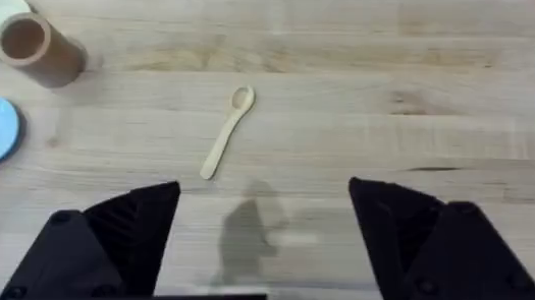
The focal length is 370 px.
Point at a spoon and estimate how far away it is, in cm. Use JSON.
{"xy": [227, 133], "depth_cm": 39.4}
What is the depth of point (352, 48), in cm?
41.2
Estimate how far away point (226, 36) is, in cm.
42.1
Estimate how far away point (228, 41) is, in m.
0.420
